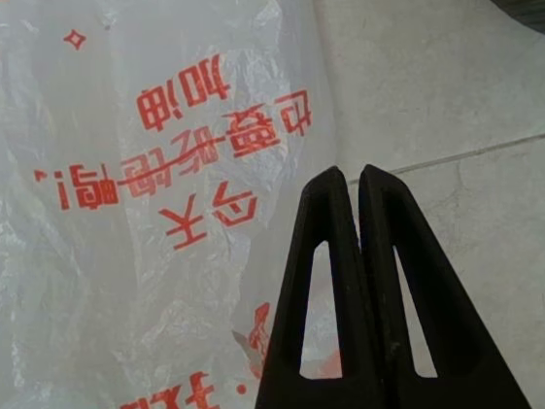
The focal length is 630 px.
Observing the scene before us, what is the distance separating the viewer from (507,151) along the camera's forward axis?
417mm

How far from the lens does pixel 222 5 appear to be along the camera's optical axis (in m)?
0.325

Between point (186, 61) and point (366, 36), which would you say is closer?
point (186, 61)

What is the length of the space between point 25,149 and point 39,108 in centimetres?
1.9

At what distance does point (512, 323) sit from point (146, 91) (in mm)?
296

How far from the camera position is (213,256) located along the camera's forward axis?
0.950ft

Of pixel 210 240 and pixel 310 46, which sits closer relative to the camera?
pixel 210 240

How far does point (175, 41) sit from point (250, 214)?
0.096 m

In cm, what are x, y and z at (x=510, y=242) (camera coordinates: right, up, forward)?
(16.0, -2.6, 42.9)

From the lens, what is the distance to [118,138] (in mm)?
299

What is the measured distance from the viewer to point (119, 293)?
0.282 metres

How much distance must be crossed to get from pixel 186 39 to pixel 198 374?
6.33 inches

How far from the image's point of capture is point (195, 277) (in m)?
0.288

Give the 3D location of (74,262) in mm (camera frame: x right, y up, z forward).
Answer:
(-85, -25, 276)

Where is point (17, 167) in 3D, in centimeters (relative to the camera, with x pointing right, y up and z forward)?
(-10.7, 1.5, 27.2)

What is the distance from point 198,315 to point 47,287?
6.5cm

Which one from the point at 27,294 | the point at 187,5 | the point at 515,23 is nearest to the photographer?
the point at 27,294

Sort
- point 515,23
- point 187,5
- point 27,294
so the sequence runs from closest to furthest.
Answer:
point 27,294 < point 187,5 < point 515,23

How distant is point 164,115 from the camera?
302 millimetres

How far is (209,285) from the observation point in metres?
0.288

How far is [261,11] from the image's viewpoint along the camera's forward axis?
1.065ft

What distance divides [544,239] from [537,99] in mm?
94

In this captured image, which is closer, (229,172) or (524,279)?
(229,172)
